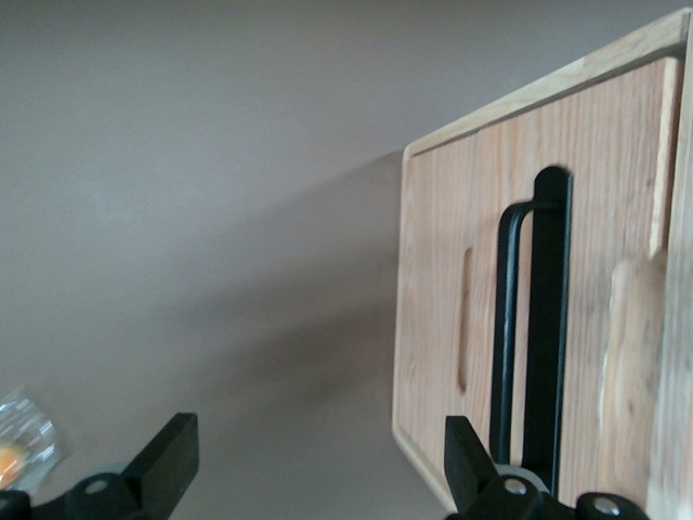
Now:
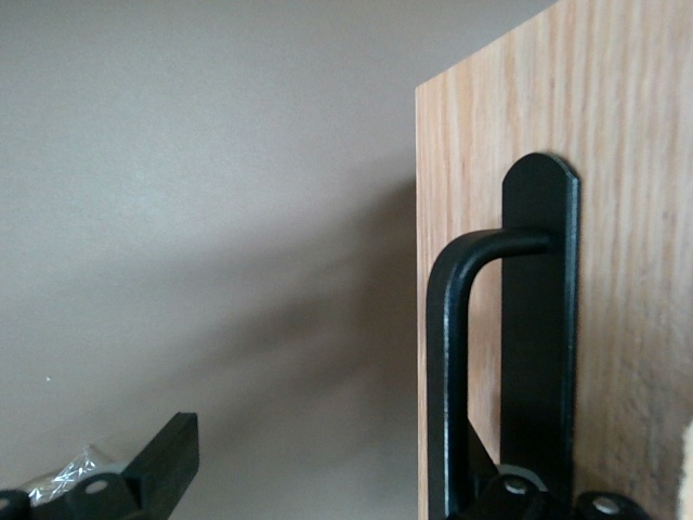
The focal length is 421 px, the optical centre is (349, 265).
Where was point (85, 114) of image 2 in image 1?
[38, 113]
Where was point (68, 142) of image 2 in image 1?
[23, 134]
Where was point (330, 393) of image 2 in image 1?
[234, 359]
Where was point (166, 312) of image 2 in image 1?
[94, 277]
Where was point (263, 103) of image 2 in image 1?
[187, 115]
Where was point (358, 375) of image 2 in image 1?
[260, 345]
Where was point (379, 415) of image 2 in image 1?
[277, 382]
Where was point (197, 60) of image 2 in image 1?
[135, 78]
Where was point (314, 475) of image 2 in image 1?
[216, 430]
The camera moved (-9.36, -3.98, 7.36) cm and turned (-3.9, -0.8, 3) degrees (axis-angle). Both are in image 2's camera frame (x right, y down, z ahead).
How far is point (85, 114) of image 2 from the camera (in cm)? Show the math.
Match in image 1: (38, 113)
Lens distortion: small
With the camera's turn undone = (38, 113) rotated by (3.9, 0.8, -3) degrees = (31, 98)
Parallax in x = 31 − 85 = -54 px
Pixels from centre = 31 − 349 = -318 px
Depth = (focal length × move right − pixels from centre × move ahead) / parallax = (421 × (-9.36) − (-318) × 7.36) / (-54) = (-3940.56 − (-2340.48)) / (-54) = -1600.08 / (-54) = 29.6 cm
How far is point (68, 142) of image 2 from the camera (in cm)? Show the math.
Match in image 1: (23, 134)
Lens distortion: small
With the camera's turn undone = (23, 134) rotated by (3.9, 0.8, -3) degrees = (18, 121)
Parallax in x = 18 − 68 = -50 px
Pixels from centre = 18 − 349 = -331 px
Depth = (focal length × move right − pixels from centre × move ahead) / parallax = (421 × (-9.36) − (-331) × 7.36) / (-50) = (-3940.56 − (-2436.16)) / (-50) = -1504.4 / (-50) = 30.1 cm
